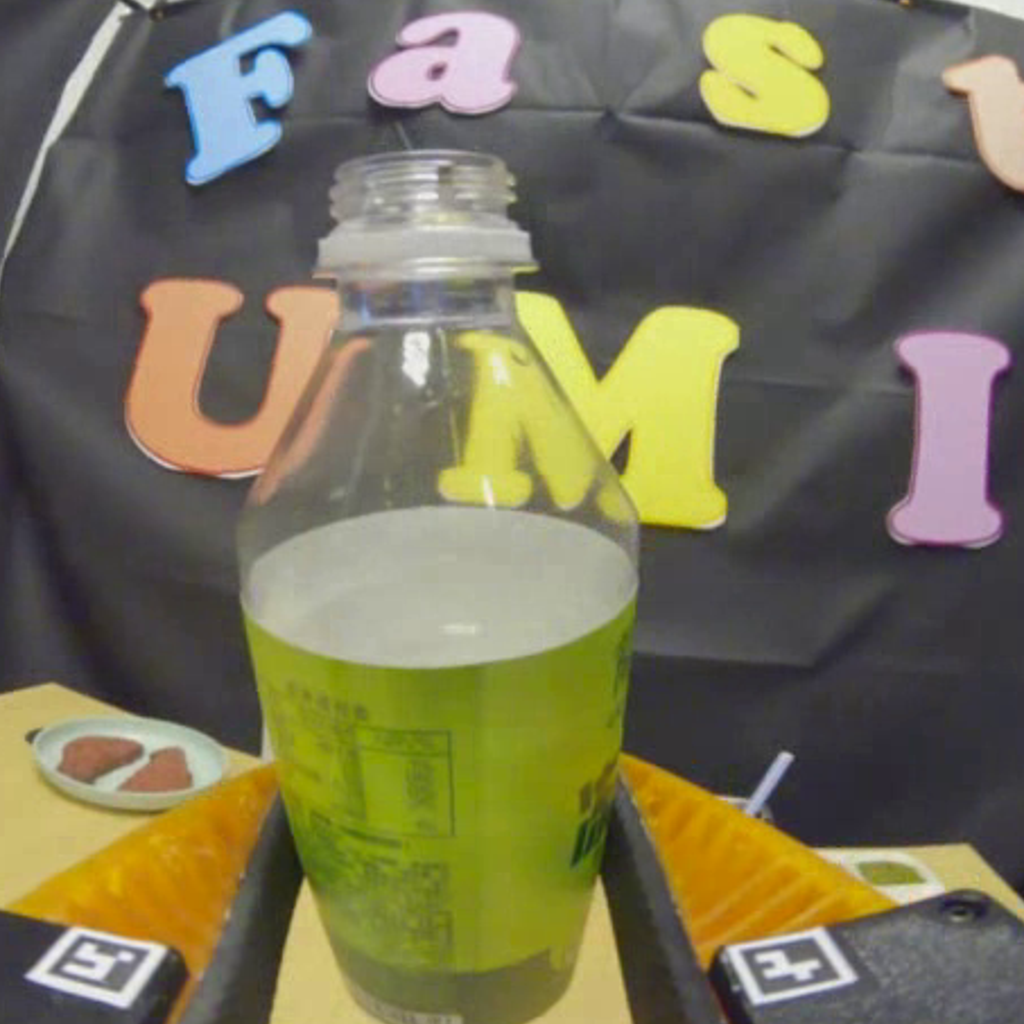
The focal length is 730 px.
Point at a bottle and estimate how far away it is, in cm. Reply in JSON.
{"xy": [444, 521], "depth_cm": 9.5}
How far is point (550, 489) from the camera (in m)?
0.10
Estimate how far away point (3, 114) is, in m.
0.94
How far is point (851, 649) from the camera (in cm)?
71.5
